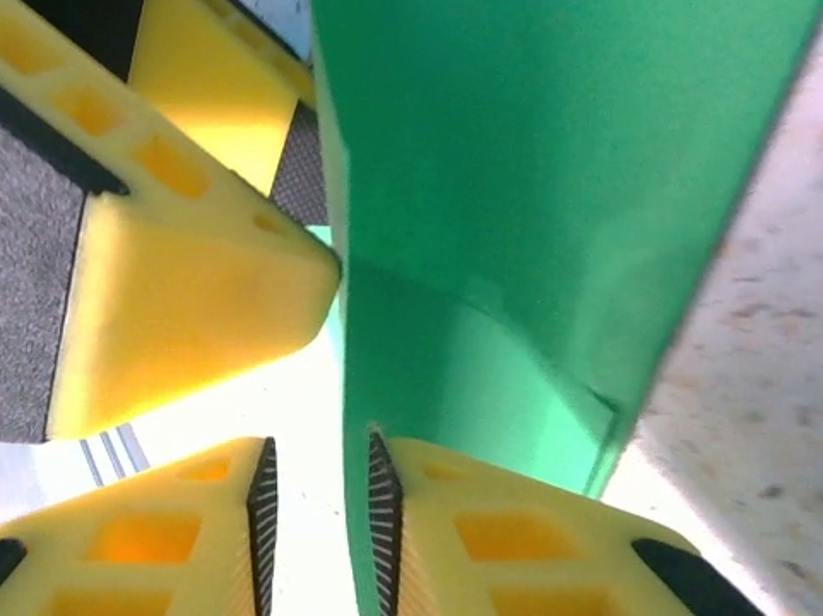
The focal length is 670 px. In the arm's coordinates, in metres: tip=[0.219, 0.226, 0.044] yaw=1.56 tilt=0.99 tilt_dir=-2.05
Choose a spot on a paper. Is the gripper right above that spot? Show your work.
Paper: pixel (553, 60)
Going straight down, the gripper lands at: (497, 410)
Offset right in the picture ≈ 0.009 m
Offset up in the picture ≈ 0.058 m
Picture right, in the arm's axes = (cos(yaw), sin(yaw)) = (cos(1.56), sin(1.56)) = (0.011, 1.000)
Picture up, in the arm's axes = (-sin(yaw), cos(yaw)) = (-1.000, 0.011)
Move = offset right · picture right + offset up · picture up = 0.009 · (0.011, 1.000) + 0.058 · (-1.000, 0.011) = (-0.058, 0.010) m
New position = tip + move = (0.219, 0.226) + (-0.058, 0.010) = (0.161, 0.236) m
Length of the move = √((-0.058)² + 0.010²) = 0.059 m
Lined up (within 0.02 m)? 0.059 ≥ 0.02, so no
